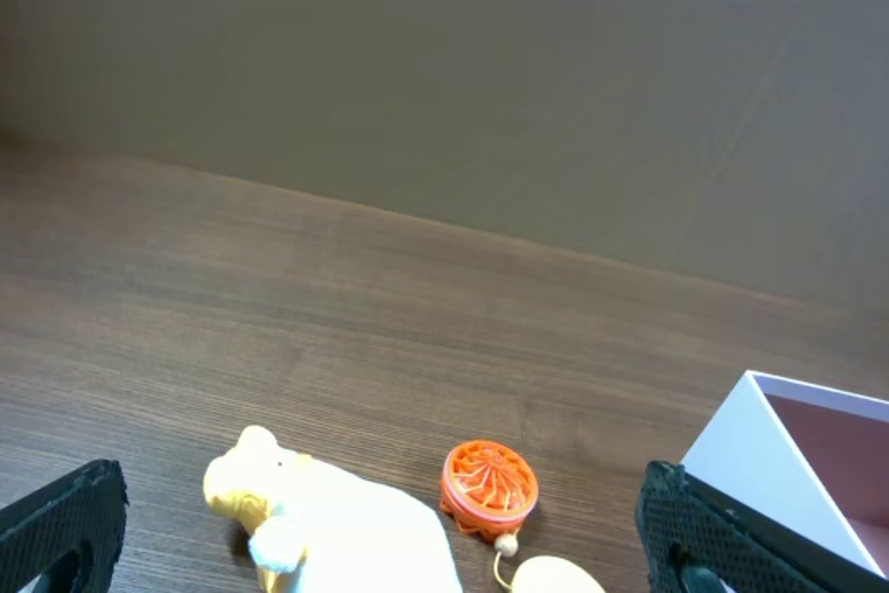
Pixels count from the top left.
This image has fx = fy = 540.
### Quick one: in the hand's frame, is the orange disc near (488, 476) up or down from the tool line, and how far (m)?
0.142 m down

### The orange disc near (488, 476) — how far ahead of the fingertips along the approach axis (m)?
0.146 m

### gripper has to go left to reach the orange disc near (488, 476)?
No

